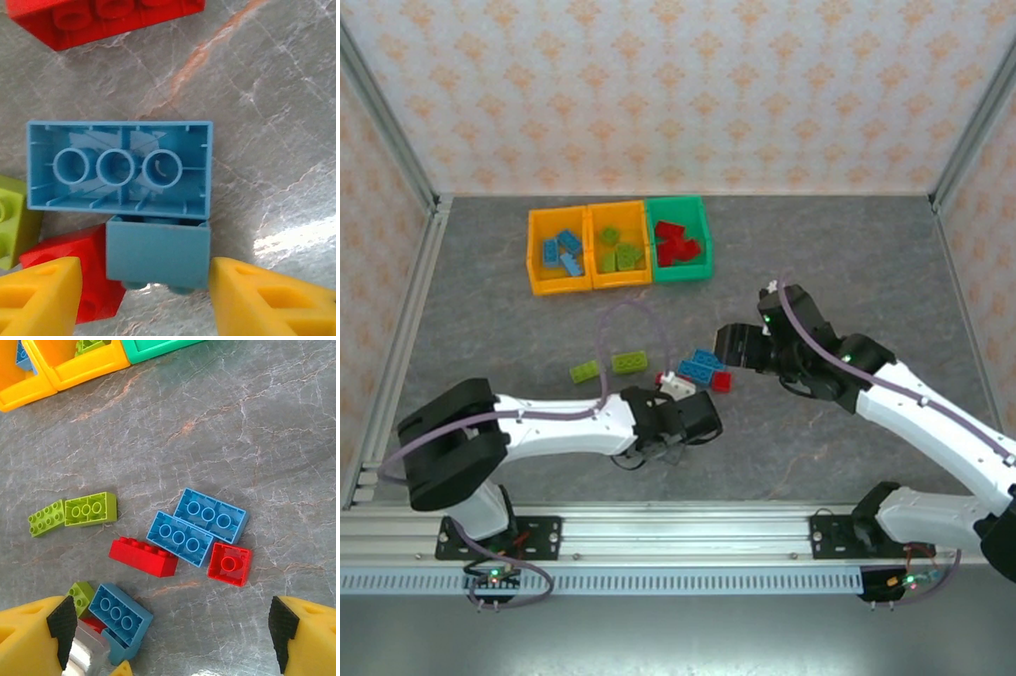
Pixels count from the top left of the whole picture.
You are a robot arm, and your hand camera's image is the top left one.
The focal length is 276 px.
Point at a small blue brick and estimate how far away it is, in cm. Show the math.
Location: (158, 250)
Edge pixels: (106, 251), (209, 259)
Span in the image = sqrt((209 - 106)^2 + (259 - 251)^2) = 103 px
Actual span: about 3.2 cm
Depth = focal length * actual span / span in the image = 276 * 3.2 / 103 = 8.6 cm
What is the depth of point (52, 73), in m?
0.118
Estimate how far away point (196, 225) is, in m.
0.092
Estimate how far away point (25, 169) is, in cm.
12.4
